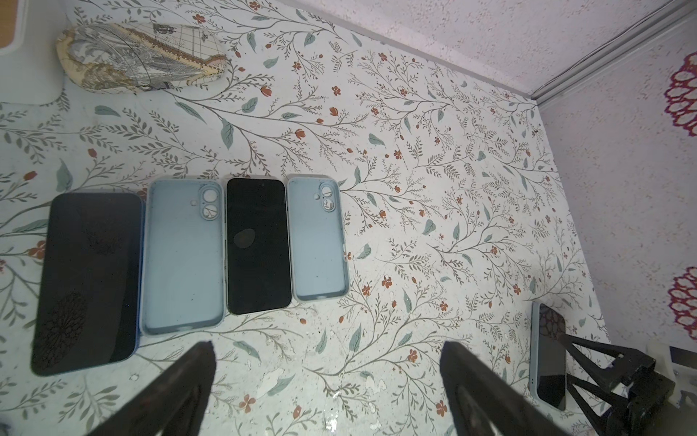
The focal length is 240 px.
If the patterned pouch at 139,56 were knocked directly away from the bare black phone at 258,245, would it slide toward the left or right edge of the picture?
Left.
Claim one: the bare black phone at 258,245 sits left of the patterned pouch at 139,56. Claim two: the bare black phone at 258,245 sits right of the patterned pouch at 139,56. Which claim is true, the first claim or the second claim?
The second claim.
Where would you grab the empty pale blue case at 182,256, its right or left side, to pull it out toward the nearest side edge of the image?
Left.
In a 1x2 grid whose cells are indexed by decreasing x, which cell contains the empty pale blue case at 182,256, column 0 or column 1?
Column 1.
